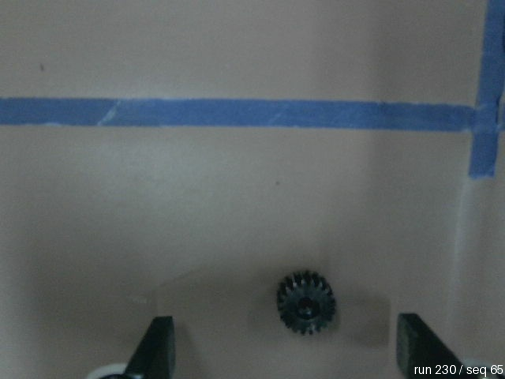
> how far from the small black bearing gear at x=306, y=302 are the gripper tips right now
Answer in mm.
I'd put it at 26 mm.
